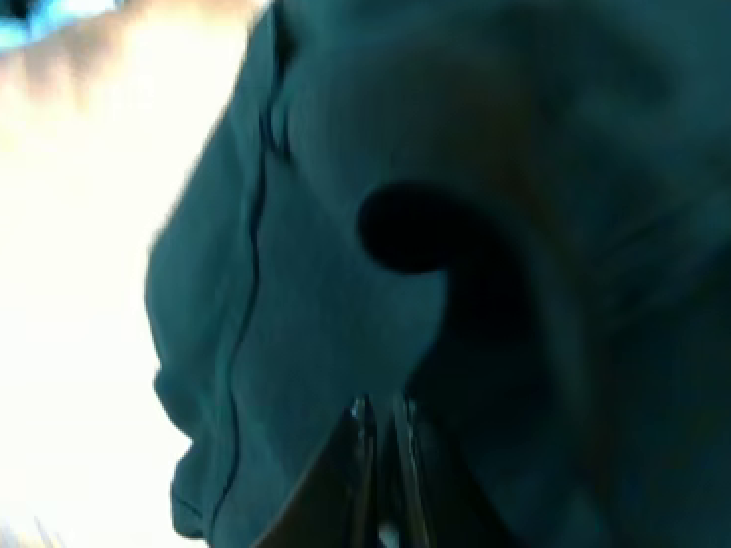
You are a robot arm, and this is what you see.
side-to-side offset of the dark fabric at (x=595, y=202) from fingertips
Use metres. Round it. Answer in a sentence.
With respect to the gripper tips, the lateral displacement of the dark fabric at (x=595, y=202) is 0.05 metres right.

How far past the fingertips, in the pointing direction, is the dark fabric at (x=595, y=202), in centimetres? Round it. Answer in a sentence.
In the pointing direction, the distance still to close between the jaws and the dark fabric at (x=595, y=202) is 6 centimetres.

